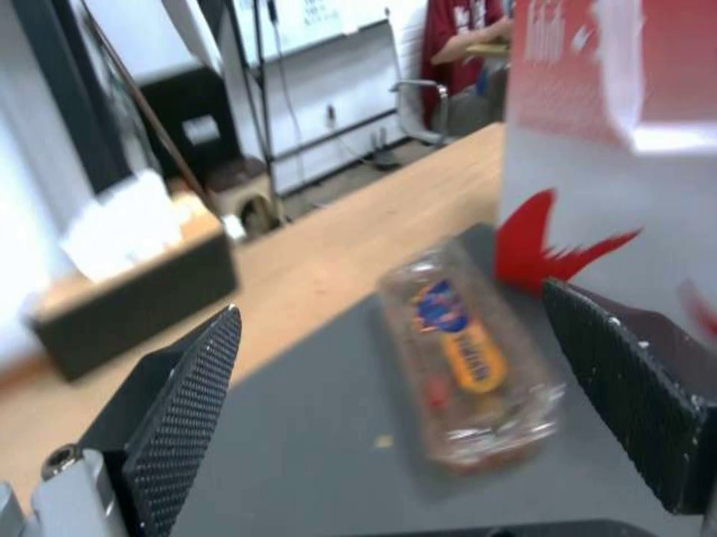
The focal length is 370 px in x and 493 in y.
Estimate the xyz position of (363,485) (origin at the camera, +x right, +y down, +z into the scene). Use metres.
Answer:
(0.005, 0.127, 0.284)

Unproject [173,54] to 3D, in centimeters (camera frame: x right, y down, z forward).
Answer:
(-111.0, -97.7, 217.2)

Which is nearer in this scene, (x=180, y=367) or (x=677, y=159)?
(x=180, y=367)

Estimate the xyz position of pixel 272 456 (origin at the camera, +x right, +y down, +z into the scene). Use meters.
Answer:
(-0.075, 0.123, 0.318)

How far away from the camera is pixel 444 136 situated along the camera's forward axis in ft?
6.091

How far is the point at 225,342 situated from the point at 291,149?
2.691 meters

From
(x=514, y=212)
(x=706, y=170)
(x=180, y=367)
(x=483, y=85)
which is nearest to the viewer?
(x=180, y=367)

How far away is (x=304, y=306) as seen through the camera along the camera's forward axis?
471mm

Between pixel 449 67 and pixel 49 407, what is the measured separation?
180.7 cm

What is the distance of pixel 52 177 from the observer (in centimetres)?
61.6

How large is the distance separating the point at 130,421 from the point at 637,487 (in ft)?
1.011

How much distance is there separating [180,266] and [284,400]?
211 mm

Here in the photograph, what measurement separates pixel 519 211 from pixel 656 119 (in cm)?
13.0

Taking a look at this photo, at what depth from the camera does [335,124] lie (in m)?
2.828

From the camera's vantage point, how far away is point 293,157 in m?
2.703

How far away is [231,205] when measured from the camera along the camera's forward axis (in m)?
1.816

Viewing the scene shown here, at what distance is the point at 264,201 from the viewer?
1.896 metres

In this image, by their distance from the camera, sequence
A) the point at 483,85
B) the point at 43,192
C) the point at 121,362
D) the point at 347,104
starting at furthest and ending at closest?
the point at 347,104 > the point at 483,85 > the point at 43,192 > the point at 121,362

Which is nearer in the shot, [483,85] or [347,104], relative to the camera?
[483,85]

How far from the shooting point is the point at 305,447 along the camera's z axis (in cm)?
32.0

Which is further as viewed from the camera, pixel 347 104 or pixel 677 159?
pixel 347 104

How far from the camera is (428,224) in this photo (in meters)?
0.565

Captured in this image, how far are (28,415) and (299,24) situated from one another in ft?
7.361
